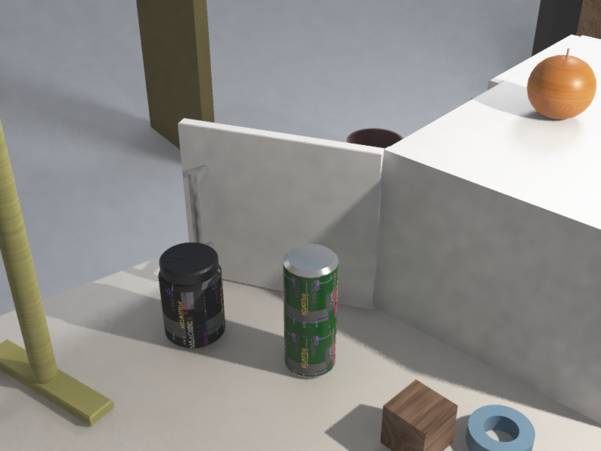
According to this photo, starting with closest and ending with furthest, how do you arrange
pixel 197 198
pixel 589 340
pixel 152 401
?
pixel 589 340, pixel 152 401, pixel 197 198

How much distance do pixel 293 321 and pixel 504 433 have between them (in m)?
0.224

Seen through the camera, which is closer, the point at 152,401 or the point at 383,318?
the point at 152,401

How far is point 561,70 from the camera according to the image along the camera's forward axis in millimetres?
797

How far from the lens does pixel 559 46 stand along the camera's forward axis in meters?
1.030

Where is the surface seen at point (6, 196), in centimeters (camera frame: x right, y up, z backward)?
(-24.8, 2.4, -65.1)

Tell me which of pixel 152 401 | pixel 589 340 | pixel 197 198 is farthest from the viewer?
pixel 197 198

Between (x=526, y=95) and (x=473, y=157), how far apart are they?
17.8 cm

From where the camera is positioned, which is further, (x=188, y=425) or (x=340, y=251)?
(x=340, y=251)

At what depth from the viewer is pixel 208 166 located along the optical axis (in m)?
0.847

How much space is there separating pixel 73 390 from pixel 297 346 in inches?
8.77

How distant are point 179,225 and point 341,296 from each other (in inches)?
59.88

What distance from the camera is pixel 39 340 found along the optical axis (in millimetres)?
735

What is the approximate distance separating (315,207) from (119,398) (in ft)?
0.917

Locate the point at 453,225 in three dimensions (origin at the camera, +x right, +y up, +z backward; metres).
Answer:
(0.150, 0.000, -0.756)

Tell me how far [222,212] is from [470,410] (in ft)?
1.123

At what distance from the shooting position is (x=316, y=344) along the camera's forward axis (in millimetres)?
758

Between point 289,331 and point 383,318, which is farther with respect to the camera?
point 383,318

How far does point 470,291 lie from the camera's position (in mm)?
775

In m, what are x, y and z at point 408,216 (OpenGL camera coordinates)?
(0.110, 0.010, -0.790)

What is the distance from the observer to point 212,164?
2.766 ft

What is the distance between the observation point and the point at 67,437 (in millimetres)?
720

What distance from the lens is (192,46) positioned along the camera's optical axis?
242.3 cm
